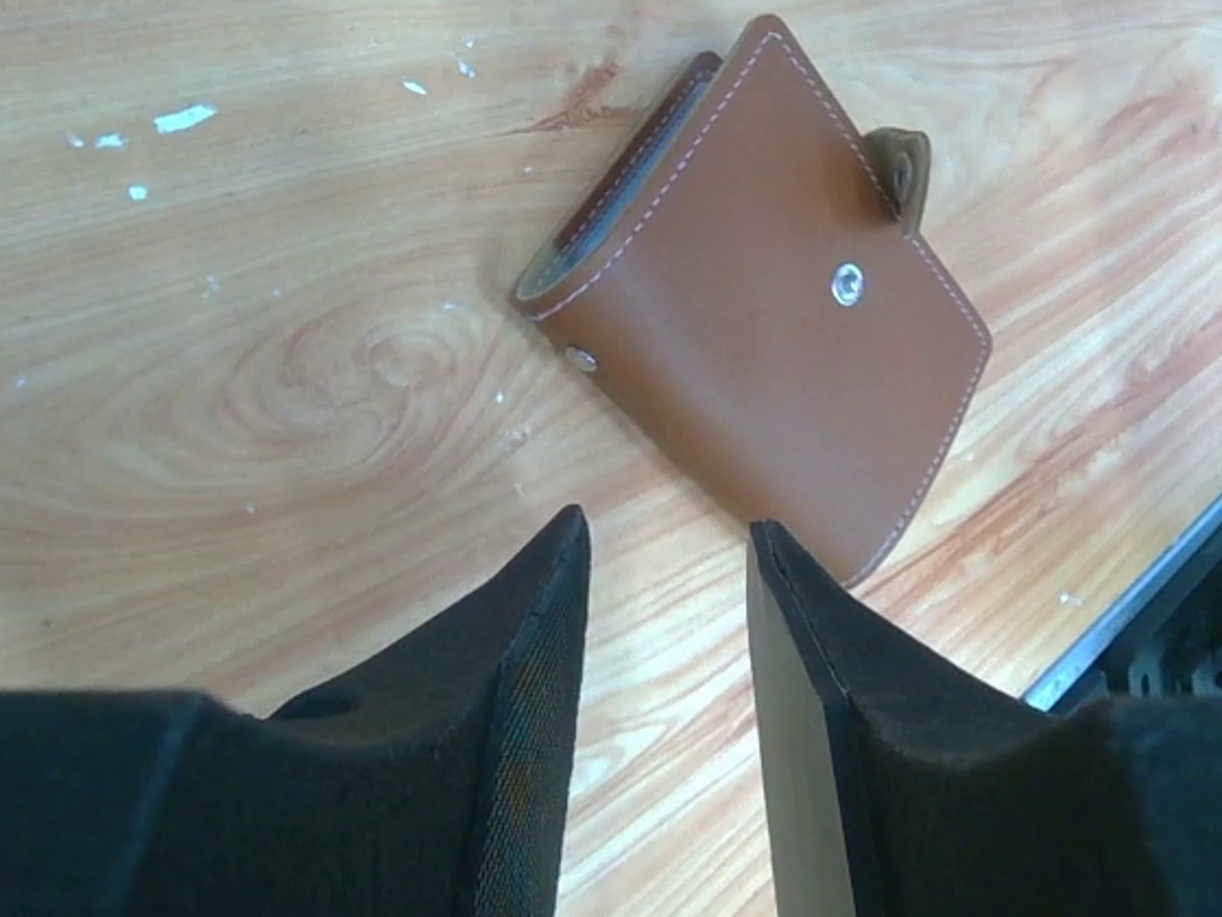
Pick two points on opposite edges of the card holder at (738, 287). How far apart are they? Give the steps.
Physical span ≈ 8.7 cm
Opposite edges: (667, 457), (925, 138)
Span in the image = √((925 - 667)² + (457 - 138)²) = 410 px
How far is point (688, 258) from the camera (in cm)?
17.4
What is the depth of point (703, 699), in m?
0.214
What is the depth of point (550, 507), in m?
0.185
